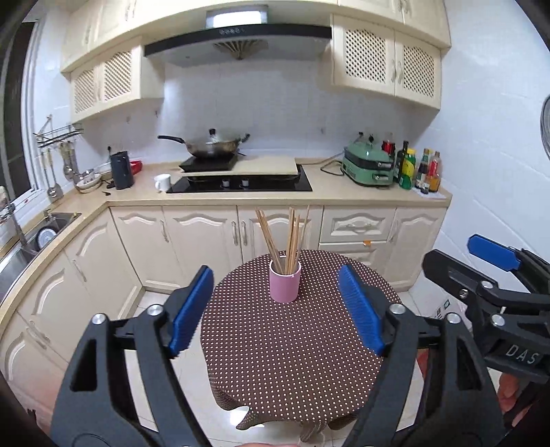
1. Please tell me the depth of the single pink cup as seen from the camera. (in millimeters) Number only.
487
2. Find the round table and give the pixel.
(296, 358)
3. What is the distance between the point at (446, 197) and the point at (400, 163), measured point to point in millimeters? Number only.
353
